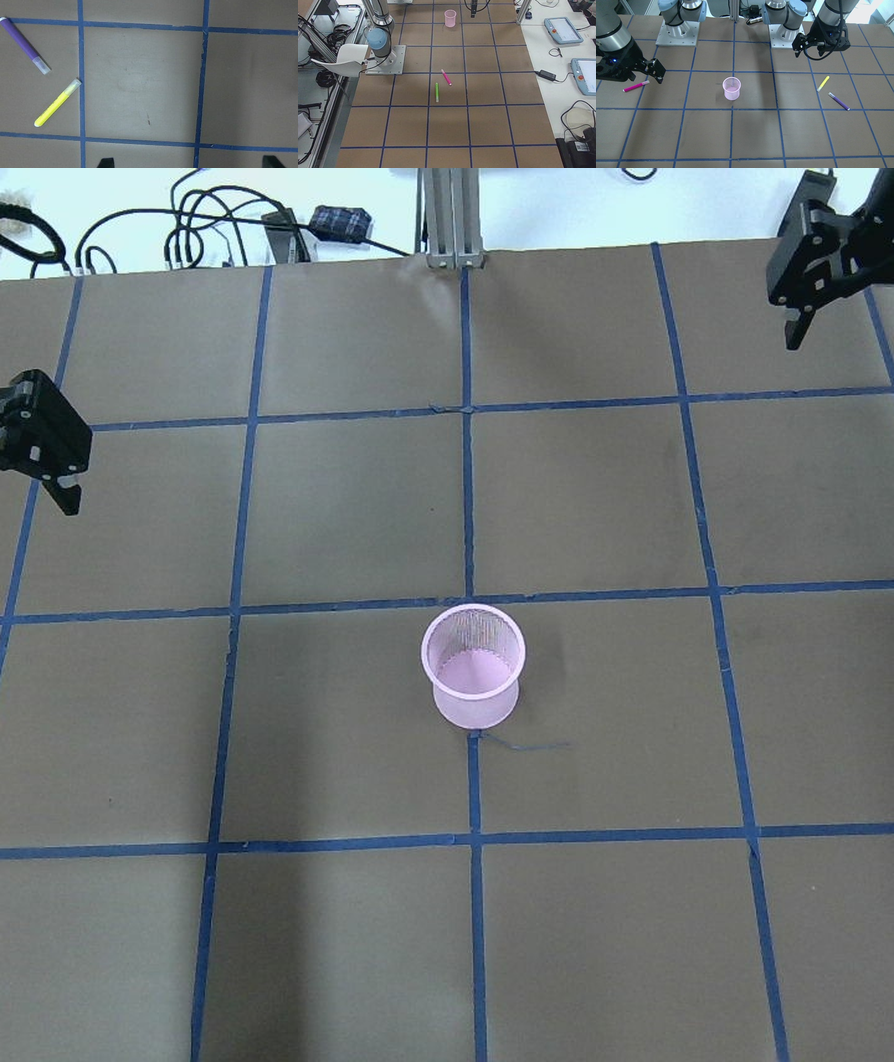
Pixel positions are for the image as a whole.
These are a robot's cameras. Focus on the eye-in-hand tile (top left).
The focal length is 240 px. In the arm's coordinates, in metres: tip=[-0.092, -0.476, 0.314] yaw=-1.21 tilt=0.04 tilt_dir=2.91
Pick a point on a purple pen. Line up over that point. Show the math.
Purple pen: pixel (24, 45)
Going straight down, the gripper lands at: (179, 80)
Offset right in the picture ≈ -0.299 m
Offset up in the picture ≈ 0.073 m
Picture right, in the arm's axes = (cos(yaw), sin(yaw)) = (cos(-1.21), sin(-1.21)) = (0.353, -0.936)
Picture up, in the arm's axes = (-sin(yaw), cos(yaw)) = (0.936, 0.353)
Move = offset right × picture right + offset up × picture up = -0.299 × (0.353, -0.936) + 0.073 × (0.936, 0.353) = (-0.037, 0.306) m
Goal = tip + move = (-0.092, -0.476) + (-0.037, 0.306) = (-0.129, -0.170) m
Length of the move = √((-0.037)² + 0.306²) = 0.308 m
Lined up before moving (within 0.02 m)? 0.308 ≥ 0.02, so no
